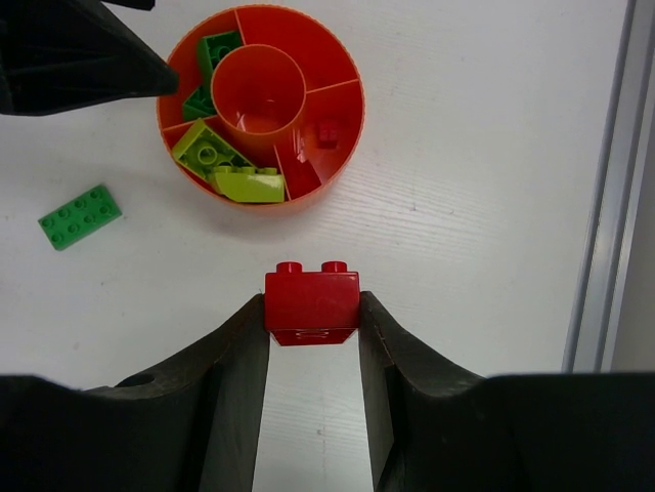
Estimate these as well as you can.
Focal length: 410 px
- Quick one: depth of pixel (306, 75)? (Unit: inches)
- About 13.4 inches.
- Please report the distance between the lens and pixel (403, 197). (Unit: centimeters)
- Approximately 39.0 centimeters.
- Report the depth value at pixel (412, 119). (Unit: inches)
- Maybe 15.5 inches.
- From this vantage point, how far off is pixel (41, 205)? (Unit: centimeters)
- Roughly 36.4 centimeters from the viewpoint.
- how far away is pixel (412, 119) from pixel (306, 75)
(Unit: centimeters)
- That's roughly 11.6 centimeters.
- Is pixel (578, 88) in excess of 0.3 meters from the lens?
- Yes.
